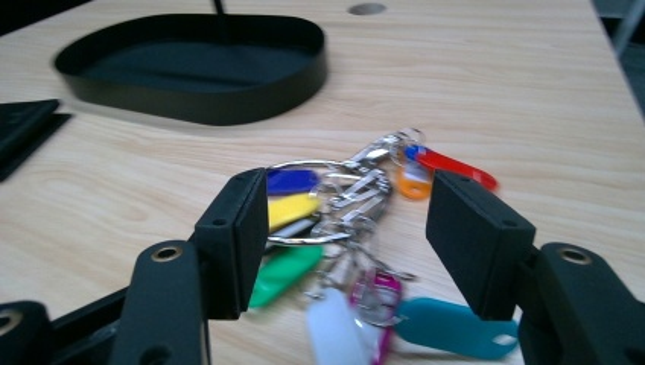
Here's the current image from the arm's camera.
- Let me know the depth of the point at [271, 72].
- Approximately 32 cm
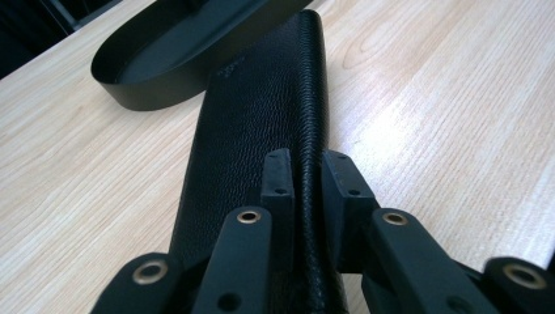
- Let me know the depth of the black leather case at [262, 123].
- Approximately 17 cm
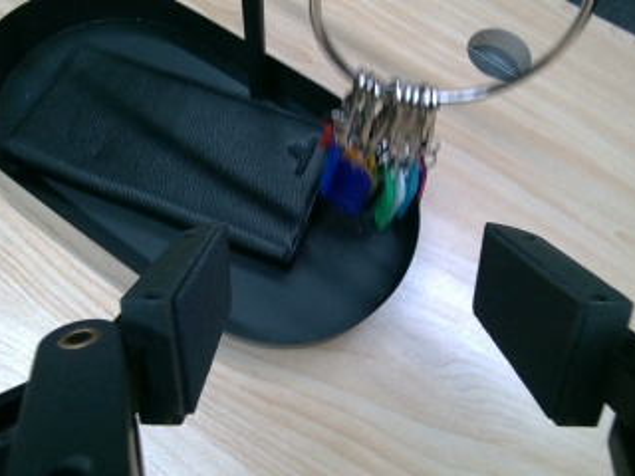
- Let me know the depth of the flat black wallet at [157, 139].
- Approximately 26 cm
